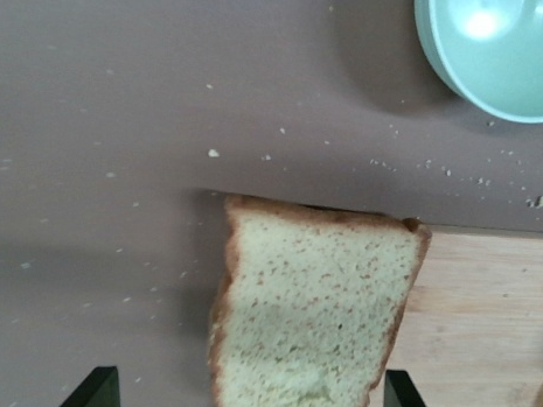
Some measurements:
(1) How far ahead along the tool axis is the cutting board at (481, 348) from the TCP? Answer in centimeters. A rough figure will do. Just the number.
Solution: 14
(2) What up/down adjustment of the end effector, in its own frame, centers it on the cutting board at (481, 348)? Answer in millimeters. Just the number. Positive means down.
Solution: 47
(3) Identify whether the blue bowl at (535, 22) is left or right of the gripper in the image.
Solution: right
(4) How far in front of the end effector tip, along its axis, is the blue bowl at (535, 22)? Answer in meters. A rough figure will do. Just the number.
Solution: 0.09
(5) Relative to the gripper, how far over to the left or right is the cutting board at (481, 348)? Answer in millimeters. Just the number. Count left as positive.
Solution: -146
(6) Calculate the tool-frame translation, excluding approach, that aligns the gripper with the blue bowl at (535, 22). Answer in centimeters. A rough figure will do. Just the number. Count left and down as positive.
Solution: (-15, -15)
